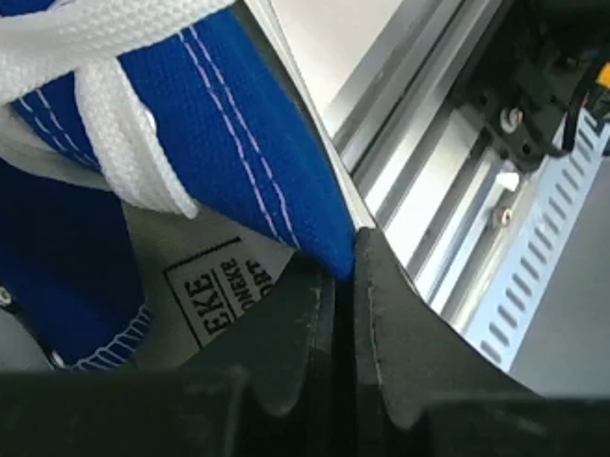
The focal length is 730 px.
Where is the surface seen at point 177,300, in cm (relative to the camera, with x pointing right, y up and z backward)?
(-2.4, -1.3, -14.2)

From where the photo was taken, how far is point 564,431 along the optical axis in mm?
33

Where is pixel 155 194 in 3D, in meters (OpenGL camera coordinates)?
(-0.022, 0.005, -0.109)

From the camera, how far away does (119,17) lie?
0.097 meters

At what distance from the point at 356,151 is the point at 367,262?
0.227 m

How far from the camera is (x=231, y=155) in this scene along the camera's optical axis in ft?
0.356

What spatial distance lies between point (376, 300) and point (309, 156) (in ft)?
0.082

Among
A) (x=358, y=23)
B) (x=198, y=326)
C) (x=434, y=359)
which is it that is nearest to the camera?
(x=434, y=359)

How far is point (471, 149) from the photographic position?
0.385 metres

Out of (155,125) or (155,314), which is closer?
(155,125)

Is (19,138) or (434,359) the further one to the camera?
(19,138)

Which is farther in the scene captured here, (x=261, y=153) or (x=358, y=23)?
(x=358, y=23)

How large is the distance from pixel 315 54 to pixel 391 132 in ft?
0.182

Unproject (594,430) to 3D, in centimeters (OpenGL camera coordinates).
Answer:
(1.3, -0.9, -3.3)

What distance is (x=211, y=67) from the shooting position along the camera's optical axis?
0.105 m

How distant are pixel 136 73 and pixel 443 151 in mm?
286

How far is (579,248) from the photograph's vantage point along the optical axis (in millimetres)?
427

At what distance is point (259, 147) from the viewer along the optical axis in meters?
0.109

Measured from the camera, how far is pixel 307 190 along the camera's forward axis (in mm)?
111

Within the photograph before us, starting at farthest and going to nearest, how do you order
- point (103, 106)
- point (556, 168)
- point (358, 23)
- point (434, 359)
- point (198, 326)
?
point (556, 168) → point (358, 23) → point (198, 326) → point (103, 106) → point (434, 359)

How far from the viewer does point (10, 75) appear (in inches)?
3.94

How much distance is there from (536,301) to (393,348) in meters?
0.339

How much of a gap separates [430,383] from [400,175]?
288 millimetres
